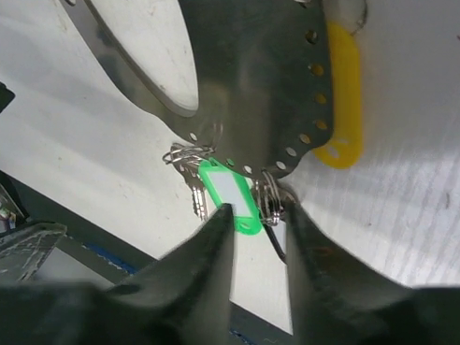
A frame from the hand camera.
- Is the gripper's aim off the silver key by no more than 1 in?
Options: Yes | No
- No
- How far does the TCP still need to travel forward to reach the level of the silver key?
Options: 1.5 in | 0.9 in
- 1.5 in
